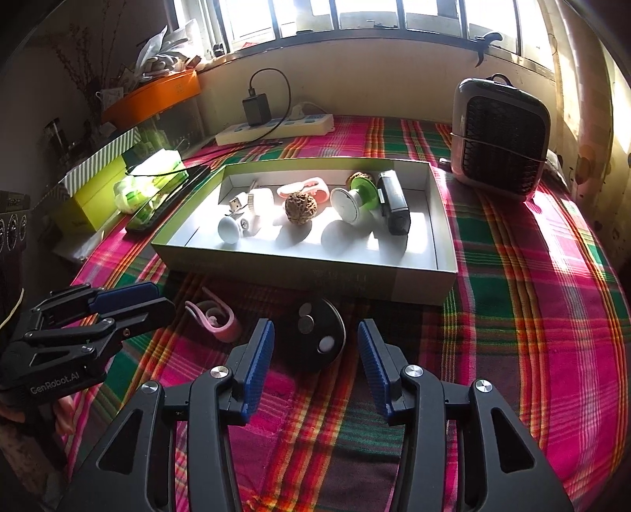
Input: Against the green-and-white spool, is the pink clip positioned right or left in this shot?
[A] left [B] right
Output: [A]
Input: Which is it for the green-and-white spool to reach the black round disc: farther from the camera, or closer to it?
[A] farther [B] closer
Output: [B]
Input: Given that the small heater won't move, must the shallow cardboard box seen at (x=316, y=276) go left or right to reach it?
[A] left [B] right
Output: [B]
